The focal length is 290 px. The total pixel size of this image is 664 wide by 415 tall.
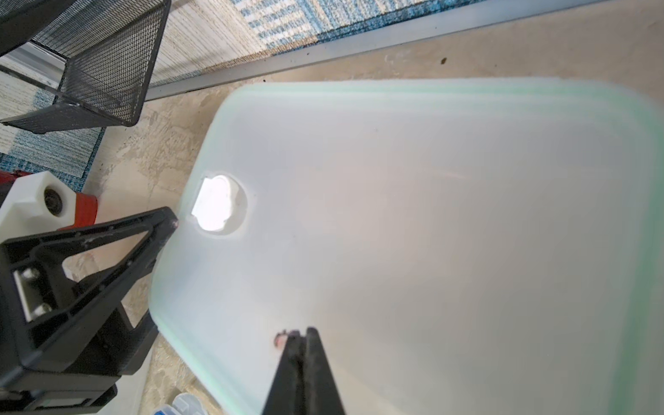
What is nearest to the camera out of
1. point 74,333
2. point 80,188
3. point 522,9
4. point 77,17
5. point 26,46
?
point 74,333

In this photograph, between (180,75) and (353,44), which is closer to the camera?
(353,44)

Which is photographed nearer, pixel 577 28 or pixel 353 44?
pixel 577 28

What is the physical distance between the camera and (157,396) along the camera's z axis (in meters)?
0.248

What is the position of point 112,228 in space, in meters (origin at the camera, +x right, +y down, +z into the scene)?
(-0.120, 0.011, 0.146)

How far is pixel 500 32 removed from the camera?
0.583 ft

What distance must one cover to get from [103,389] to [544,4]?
1.100 feet

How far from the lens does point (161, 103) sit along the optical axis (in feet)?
1.305

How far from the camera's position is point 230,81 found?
1.132 feet

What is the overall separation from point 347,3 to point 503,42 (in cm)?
12.9

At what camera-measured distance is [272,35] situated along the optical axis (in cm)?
28.8

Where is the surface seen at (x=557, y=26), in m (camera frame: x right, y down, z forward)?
(0.123, -0.093, 0.164)

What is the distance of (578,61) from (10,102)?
0.735 metres

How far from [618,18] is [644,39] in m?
0.016

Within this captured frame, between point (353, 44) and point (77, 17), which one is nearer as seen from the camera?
point (353, 44)

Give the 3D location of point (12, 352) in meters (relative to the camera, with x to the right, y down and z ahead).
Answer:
(-0.141, 0.060, 0.117)

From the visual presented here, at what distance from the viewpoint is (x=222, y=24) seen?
290mm

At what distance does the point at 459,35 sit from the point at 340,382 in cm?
20.6

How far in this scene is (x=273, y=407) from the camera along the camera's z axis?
0.218 feet

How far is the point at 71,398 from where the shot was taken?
0.454 feet

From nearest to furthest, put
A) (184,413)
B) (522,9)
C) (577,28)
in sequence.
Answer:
(577,28) < (522,9) < (184,413)

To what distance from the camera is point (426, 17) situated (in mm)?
228

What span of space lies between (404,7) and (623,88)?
6.05 inches
